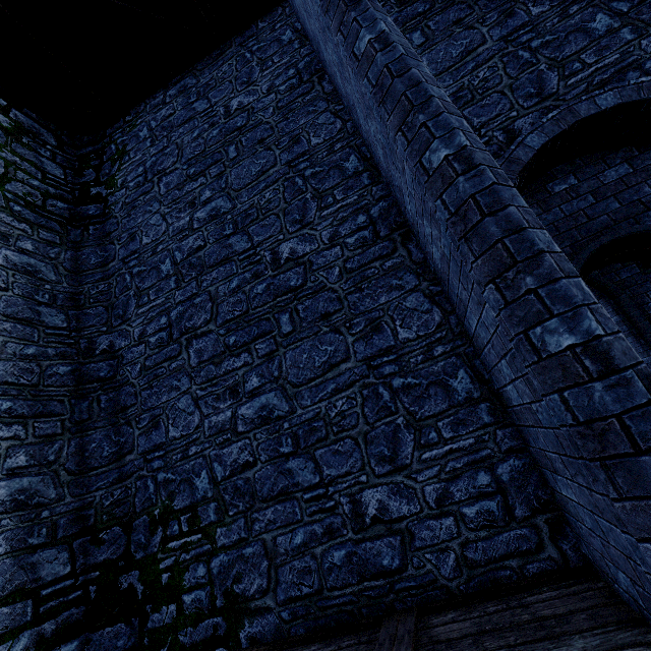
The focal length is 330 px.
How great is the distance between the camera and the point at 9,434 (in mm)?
4195

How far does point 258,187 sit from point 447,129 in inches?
145

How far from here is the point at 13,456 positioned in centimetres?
414

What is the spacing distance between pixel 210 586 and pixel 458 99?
23.2ft

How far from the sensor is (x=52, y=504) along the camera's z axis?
427cm

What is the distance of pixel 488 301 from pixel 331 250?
270 centimetres

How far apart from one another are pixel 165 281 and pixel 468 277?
482 cm

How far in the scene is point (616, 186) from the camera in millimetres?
4203

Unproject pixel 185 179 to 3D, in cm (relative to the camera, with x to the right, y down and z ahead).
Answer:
(-259, -270, 602)

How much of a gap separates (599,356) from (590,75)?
4380 mm

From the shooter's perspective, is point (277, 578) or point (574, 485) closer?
point (574, 485)

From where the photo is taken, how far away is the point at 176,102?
680 centimetres

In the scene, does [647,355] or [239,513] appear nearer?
[239,513]

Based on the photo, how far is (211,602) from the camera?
12.5ft

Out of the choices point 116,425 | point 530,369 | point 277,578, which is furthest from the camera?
point 116,425

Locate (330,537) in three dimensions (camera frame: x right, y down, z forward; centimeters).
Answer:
(5, 233, 357)

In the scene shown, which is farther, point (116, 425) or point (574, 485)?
point (116, 425)

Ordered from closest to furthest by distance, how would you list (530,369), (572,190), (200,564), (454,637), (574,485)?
(530,369) → (574,485) → (454,637) → (200,564) → (572,190)

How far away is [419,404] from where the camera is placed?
364 centimetres

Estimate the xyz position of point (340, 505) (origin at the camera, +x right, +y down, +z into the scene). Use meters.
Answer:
(0.16, 2.00, 3.63)

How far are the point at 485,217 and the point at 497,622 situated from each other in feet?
10.1

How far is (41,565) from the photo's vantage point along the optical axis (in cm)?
394

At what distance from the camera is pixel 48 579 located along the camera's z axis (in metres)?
3.93
